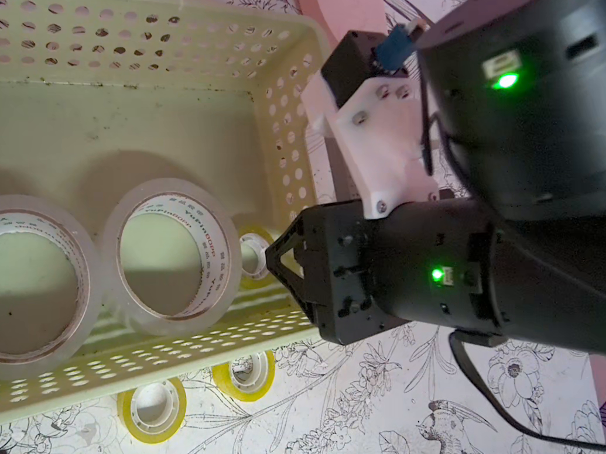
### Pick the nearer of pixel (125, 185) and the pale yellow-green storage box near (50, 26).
Pretty sure it's the pale yellow-green storage box near (50, 26).

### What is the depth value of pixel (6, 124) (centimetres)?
23.4 cm or so.

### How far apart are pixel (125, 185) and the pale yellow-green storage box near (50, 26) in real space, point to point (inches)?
Somewhere around 4.2 in.

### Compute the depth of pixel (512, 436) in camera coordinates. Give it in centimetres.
I'd say 50.5 cm.

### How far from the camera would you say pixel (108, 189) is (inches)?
I'd estimate 10.6 in.

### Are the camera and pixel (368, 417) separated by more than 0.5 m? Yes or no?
No.

